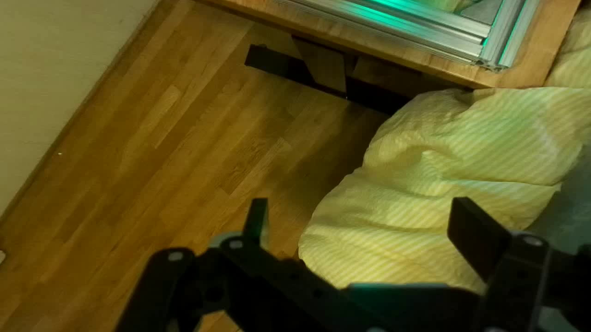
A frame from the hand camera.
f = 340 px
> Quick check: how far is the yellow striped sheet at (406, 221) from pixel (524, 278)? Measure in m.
0.36 metres.
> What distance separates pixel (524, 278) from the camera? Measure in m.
0.09 metres.
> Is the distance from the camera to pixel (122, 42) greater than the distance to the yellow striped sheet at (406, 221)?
Yes.
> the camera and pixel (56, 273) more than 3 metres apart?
No.
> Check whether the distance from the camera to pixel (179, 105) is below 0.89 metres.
No.
